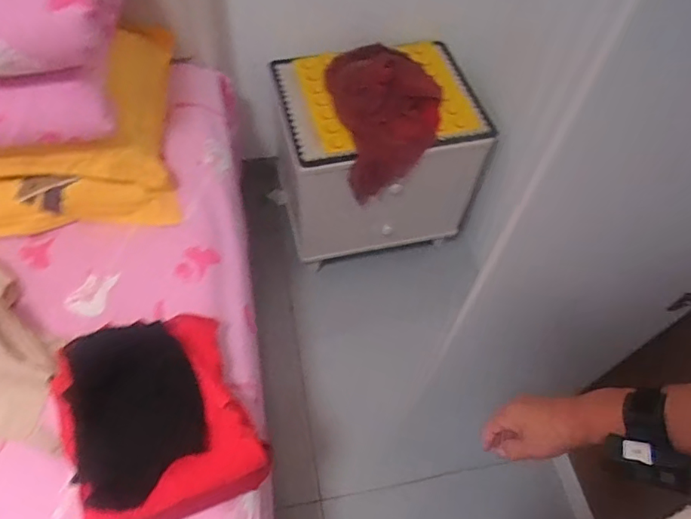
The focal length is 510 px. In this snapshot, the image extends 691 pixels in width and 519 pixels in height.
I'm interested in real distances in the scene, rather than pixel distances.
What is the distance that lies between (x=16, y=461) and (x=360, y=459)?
2.558 ft

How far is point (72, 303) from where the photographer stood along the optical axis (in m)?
0.89

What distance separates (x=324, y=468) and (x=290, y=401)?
186 mm

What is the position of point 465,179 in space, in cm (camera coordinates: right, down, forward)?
(31.9, -21.3, 134.3)

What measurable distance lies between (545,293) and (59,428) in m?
1.02

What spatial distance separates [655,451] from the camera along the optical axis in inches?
18.42

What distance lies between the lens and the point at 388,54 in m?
1.32

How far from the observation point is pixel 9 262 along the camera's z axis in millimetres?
919

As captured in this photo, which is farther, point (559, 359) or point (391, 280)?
point (391, 280)

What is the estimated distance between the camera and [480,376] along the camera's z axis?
136.9 centimetres

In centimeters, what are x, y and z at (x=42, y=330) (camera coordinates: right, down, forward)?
(-51.6, 12.0, 86.3)

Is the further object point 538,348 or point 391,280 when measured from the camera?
point 391,280

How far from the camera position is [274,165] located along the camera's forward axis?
5.446 feet

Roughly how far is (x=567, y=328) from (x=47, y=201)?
119.0 cm

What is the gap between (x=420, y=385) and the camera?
139.5cm

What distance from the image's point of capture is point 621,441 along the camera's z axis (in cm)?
48.2

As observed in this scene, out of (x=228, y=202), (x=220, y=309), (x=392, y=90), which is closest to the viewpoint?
(x=220, y=309)

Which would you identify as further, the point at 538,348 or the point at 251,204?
the point at 251,204

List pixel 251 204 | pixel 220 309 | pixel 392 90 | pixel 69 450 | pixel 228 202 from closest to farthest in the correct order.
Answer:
1. pixel 69 450
2. pixel 220 309
3. pixel 228 202
4. pixel 392 90
5. pixel 251 204

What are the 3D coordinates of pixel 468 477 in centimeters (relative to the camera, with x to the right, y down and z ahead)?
(30.5, 54.1, 126.1)

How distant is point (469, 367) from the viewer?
137.5cm

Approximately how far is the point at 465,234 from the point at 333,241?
0.41 m

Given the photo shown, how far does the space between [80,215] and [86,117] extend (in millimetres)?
237
